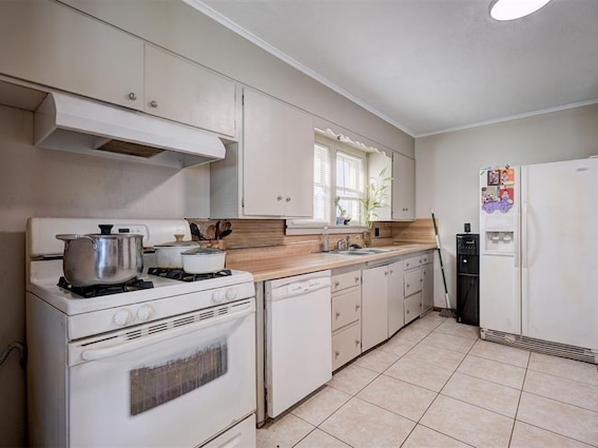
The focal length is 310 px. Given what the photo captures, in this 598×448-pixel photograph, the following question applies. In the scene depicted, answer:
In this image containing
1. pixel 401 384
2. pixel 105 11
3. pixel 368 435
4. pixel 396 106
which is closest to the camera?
pixel 105 11

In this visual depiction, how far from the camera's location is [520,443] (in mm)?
1746

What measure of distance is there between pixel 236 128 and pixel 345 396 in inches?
78.7

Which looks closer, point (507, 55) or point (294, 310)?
point (294, 310)

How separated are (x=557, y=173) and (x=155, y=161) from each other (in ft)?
11.2

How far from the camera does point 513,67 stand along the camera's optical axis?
265 centimetres

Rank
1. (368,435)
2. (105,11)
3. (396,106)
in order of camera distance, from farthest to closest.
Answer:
(396,106), (368,435), (105,11)

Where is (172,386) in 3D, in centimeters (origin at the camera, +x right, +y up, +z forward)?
(-52, -66, 125)

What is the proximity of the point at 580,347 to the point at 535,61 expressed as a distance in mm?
2497

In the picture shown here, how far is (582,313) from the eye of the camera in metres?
2.82

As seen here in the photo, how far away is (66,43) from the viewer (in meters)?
1.31

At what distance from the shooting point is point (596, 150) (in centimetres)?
339

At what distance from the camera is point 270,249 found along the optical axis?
268cm

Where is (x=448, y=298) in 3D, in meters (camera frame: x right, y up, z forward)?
(2.03, -1.02, 4.24)

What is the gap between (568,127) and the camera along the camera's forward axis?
11.6ft

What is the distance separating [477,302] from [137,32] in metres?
4.08

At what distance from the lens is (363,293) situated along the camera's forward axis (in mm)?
2723

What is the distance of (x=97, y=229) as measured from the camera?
60.9 inches

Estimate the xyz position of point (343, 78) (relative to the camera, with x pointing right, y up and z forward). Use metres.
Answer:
(0.40, 1.32, 2.80)

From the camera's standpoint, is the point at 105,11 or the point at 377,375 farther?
the point at 377,375

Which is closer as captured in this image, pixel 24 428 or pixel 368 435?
pixel 24 428

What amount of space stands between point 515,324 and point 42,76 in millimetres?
4045

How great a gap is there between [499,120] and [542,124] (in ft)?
1.45
